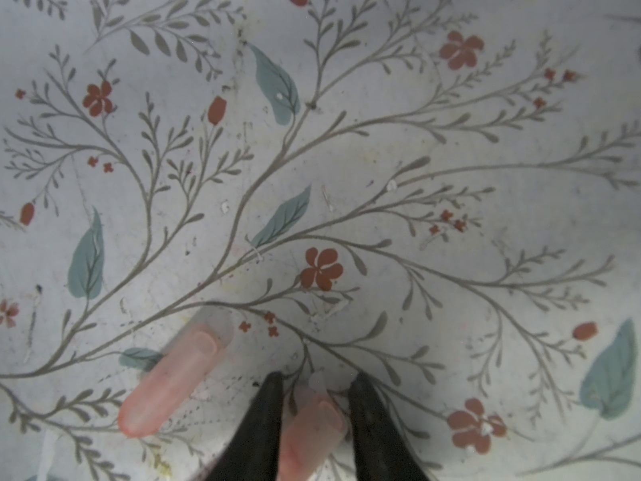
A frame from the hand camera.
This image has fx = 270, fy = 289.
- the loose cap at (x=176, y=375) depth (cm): 9.9
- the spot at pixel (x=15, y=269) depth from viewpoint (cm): 10.5
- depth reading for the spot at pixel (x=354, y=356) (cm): 9.9
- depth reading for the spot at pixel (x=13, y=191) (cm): 10.5
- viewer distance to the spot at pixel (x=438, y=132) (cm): 9.7
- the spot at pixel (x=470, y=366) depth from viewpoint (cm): 9.7
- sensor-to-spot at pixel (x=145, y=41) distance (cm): 10.2
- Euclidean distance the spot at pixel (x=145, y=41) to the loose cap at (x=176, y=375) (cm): 12.0
